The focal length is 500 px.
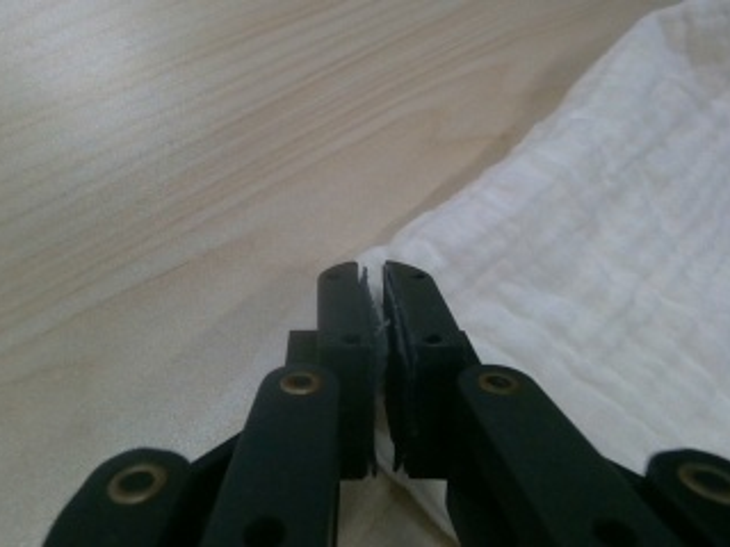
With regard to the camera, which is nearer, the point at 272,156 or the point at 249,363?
the point at 249,363

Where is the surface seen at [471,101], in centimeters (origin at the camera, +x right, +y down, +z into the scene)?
(3.5, -5.7, 16.7)

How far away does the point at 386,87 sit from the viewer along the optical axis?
163 mm

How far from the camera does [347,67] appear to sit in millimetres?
165

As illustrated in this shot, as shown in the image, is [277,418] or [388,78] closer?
[277,418]

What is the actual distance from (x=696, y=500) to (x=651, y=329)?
64 mm

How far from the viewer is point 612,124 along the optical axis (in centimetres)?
16.3

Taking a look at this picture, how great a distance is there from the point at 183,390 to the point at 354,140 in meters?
0.09

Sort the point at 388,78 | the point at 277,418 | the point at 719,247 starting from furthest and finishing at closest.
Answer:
1. the point at 388,78
2. the point at 719,247
3. the point at 277,418

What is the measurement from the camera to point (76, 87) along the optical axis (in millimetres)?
137

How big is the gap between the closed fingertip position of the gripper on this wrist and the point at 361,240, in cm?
2.3

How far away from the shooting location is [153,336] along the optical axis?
0.348 feet

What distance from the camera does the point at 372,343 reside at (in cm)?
7.6

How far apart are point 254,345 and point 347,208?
0.05 metres

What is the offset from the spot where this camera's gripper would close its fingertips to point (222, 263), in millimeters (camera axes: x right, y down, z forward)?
(-35, -10, 5)

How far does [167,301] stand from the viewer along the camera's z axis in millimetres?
111

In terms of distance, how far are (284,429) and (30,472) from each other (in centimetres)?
6.2

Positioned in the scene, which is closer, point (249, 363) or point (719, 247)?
point (249, 363)

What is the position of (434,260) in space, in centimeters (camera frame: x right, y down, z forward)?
(1.5, -0.3, 10.9)

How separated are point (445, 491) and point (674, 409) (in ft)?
0.17

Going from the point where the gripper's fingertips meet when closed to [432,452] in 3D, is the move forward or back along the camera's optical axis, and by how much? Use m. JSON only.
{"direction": "back", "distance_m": 0.037}

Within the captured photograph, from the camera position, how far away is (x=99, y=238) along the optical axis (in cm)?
11.5

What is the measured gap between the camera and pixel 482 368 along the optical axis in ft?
0.24

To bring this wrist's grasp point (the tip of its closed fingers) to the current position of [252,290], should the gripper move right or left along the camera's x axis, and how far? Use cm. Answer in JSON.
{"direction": "left", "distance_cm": 2.7}

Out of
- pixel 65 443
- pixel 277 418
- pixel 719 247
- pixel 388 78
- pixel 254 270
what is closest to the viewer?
pixel 277 418

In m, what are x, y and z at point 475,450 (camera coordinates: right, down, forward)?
(0.014, 0.023, 0.064)
